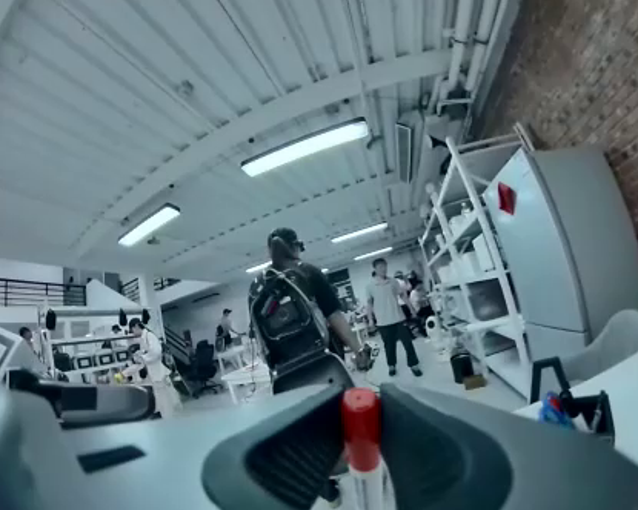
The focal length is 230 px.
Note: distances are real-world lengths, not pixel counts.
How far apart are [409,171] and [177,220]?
3.495 meters

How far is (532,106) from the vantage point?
107.4cm

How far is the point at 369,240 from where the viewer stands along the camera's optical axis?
4463 mm

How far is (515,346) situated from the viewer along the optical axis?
1.688 meters

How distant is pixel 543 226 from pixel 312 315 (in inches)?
43.65

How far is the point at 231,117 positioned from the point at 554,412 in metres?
2.616

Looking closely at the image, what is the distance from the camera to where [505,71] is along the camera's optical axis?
1204mm

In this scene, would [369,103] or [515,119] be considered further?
[369,103]

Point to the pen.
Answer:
(360, 463)

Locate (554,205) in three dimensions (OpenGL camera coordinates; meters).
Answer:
(0.972, 0.231, -0.670)

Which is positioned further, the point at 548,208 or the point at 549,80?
the point at 549,80

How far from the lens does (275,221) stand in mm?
4207

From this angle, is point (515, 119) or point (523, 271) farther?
point (515, 119)

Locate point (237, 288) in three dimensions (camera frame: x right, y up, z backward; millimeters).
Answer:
(-1720, -677, -4864)

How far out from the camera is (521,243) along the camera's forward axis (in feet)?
3.016

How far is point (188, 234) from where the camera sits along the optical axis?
397.5 cm

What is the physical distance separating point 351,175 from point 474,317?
2.598 meters

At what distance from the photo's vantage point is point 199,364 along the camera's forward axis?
457.3cm
